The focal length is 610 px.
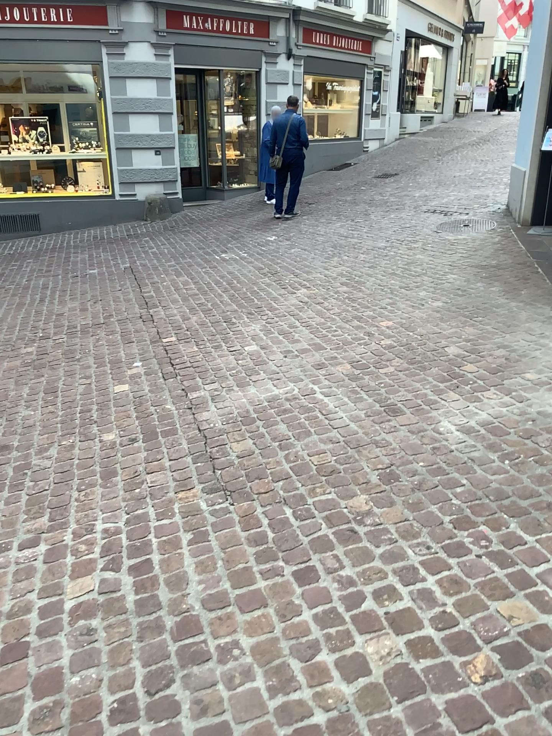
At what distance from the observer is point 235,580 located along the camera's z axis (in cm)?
211

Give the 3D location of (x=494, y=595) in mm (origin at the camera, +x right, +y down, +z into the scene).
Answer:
(687, 736, 1913)

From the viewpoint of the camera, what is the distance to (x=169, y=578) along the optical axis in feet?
7.05

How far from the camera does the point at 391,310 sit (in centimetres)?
473

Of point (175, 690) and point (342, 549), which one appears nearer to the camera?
point (175, 690)

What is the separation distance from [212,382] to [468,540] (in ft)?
6.55

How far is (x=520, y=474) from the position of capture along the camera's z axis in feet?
8.28

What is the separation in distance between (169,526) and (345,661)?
3.12 ft

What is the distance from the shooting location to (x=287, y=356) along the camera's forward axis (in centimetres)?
404

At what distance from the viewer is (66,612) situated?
2.06 meters

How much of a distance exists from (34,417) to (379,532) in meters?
2.30

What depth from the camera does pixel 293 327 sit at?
15.0 feet

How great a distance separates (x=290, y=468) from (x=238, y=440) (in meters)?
0.40

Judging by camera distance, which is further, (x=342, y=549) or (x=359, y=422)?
(x=359, y=422)

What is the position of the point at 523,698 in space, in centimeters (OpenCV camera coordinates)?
(64, 88, 158)

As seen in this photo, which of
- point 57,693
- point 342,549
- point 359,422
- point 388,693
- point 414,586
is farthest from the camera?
point 359,422

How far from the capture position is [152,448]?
121 inches

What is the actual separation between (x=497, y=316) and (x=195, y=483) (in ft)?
8.90

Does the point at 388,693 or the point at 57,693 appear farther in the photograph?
the point at 57,693

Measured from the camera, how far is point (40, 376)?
4.26 metres

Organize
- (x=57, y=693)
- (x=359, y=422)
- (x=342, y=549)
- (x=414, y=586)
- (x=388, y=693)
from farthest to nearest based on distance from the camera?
(x=359, y=422) → (x=342, y=549) → (x=414, y=586) → (x=57, y=693) → (x=388, y=693)

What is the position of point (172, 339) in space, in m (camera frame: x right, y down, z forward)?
(-0.77, -0.16, 4.62)

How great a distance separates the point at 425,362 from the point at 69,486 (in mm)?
2144
